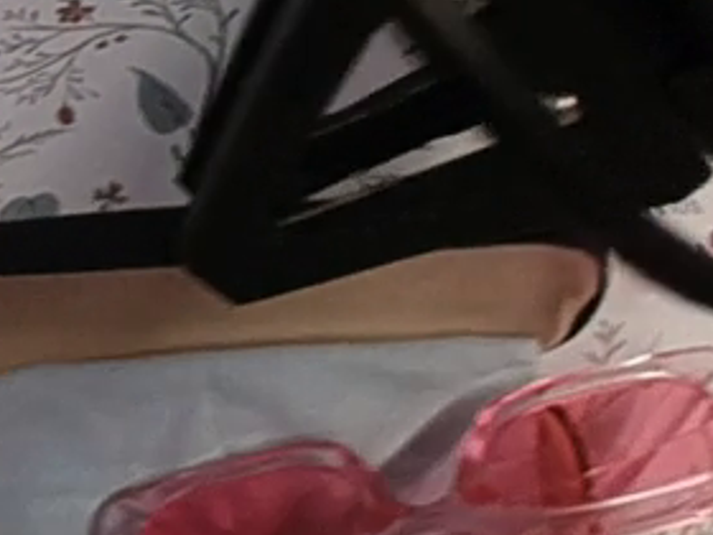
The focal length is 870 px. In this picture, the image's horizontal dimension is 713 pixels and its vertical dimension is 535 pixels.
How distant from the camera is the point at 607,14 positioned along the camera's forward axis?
102 millimetres

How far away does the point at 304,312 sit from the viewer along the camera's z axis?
0.604 ft

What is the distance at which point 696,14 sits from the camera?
0.09 m

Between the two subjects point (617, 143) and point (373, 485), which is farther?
point (373, 485)

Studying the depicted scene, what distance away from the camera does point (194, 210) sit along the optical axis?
13.0 cm

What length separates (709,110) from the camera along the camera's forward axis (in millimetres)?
110

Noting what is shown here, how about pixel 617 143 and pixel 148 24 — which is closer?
pixel 617 143

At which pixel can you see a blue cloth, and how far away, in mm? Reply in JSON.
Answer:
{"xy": [217, 413], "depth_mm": 191}

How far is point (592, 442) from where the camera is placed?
185 millimetres

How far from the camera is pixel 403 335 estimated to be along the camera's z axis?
0.627 feet

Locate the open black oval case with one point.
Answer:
(192, 312)

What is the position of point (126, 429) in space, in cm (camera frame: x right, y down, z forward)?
(-5.2, 3.7, 19.2)

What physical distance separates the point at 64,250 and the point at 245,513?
67mm

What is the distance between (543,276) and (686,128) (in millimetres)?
67

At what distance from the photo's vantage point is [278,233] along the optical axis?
133mm

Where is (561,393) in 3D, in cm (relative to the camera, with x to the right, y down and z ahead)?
(4.4, 2.8, 18.4)

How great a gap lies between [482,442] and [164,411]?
0.07m

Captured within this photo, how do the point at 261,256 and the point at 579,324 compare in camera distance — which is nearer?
the point at 261,256

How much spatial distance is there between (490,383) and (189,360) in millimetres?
67
